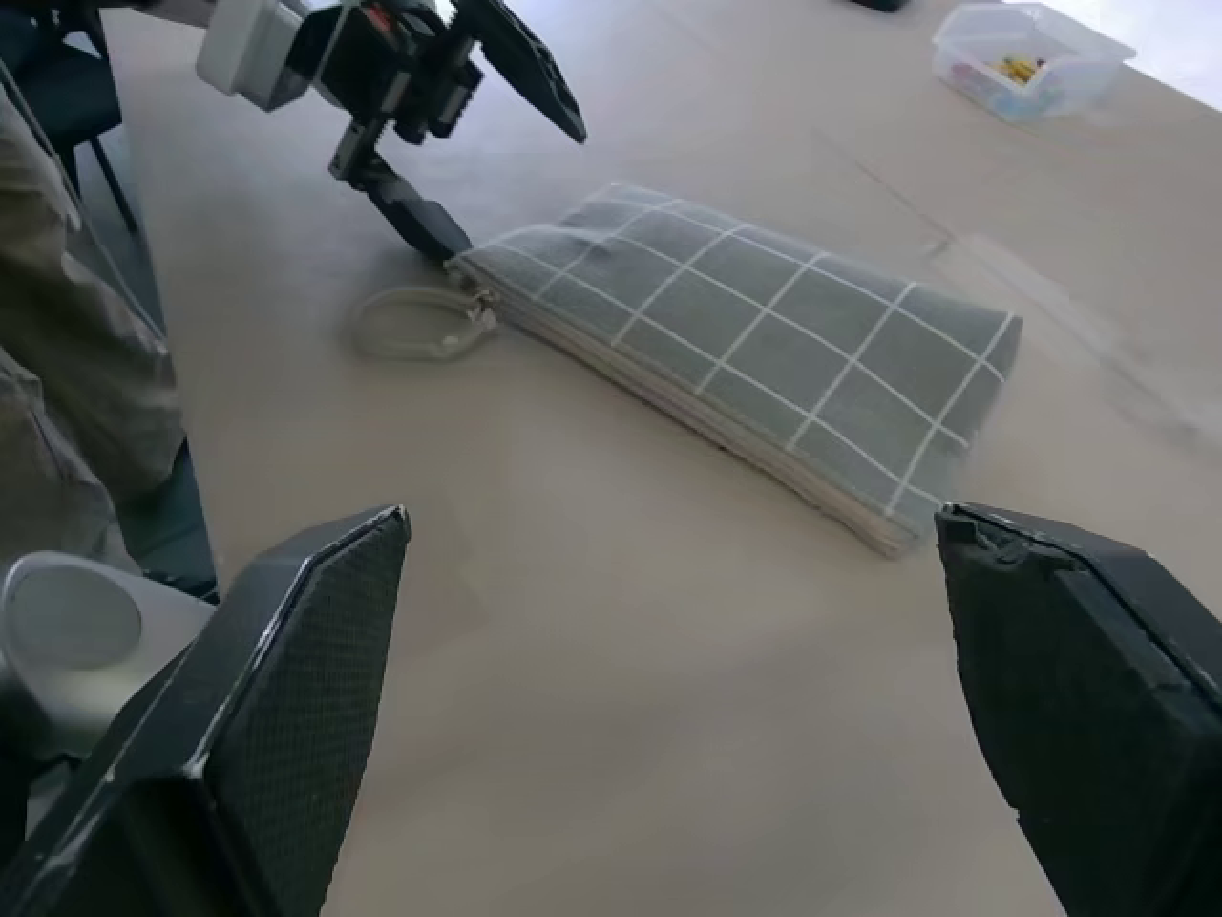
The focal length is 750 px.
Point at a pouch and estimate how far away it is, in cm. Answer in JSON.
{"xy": [764, 365], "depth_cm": 30.2}
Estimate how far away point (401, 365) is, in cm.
30.9
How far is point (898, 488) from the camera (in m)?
0.280
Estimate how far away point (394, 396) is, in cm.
29.7
